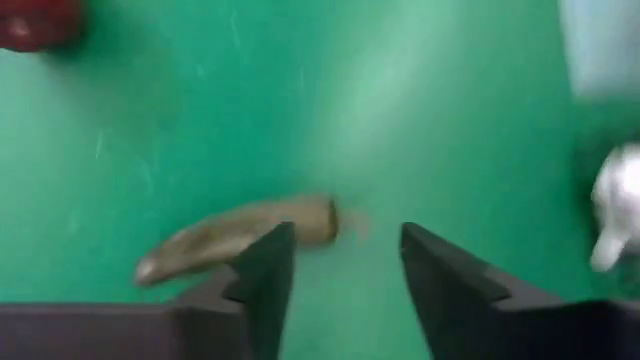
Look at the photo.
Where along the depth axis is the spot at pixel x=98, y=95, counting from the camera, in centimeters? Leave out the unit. 21.4
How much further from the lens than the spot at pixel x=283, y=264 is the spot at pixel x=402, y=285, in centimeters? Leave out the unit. 15.4
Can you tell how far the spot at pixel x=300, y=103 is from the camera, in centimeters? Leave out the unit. 22.5
